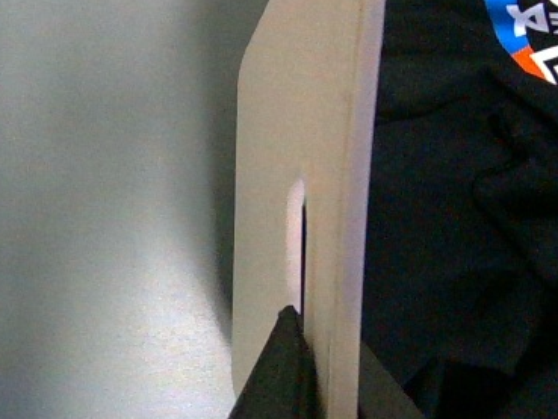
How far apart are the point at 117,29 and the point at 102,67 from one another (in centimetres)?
2.2

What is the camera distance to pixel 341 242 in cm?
7.5

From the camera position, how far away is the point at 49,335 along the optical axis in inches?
12.93

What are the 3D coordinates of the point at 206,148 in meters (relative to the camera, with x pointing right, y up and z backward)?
(-0.041, 0.034, -0.335)

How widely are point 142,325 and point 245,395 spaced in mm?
275

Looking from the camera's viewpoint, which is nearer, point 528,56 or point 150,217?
point 528,56

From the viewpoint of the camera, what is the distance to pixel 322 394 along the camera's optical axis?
0.08 m

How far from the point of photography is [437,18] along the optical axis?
0.905 ft

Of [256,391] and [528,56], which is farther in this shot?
[528,56]

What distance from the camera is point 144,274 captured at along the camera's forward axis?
1.097 ft

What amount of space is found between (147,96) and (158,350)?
0.14 metres

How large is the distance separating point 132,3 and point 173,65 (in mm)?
40

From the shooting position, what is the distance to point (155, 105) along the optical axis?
329 mm

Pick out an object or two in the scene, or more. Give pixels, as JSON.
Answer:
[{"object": "hamper", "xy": [306, 145]}]

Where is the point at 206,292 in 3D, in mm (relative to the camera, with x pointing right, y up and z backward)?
(-41, -47, -340)

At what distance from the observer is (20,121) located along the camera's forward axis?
0.32 m

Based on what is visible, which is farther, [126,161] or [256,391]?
[126,161]

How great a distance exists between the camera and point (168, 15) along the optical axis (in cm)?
32.8
